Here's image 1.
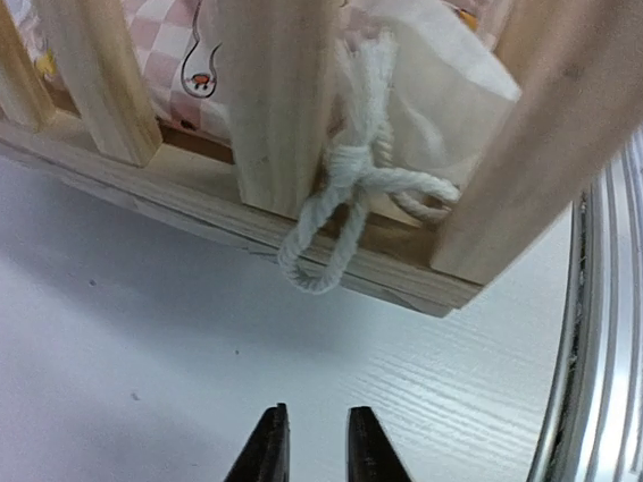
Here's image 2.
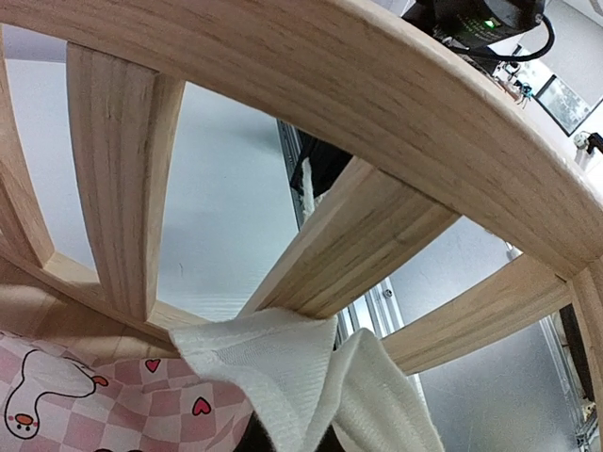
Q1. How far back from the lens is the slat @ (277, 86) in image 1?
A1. It's roughly 8.7 cm from the lens.

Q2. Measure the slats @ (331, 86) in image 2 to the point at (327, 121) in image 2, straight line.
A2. approx 0.7 cm

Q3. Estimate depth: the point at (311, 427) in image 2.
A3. Roughly 6.3 cm from the viewpoint.

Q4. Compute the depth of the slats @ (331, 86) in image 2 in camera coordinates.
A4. Maybe 5.5 cm.

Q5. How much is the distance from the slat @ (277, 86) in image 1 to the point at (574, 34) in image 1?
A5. That's roughly 6.6 cm.

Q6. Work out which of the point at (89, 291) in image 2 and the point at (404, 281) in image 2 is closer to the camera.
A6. Going with the point at (89, 291) in image 2.

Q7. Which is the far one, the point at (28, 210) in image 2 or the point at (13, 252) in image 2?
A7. That would be the point at (13, 252) in image 2.

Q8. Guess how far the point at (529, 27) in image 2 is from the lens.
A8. It's roughly 13.3 cm from the lens.

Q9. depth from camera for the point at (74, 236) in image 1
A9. Looks like 26.0 cm.

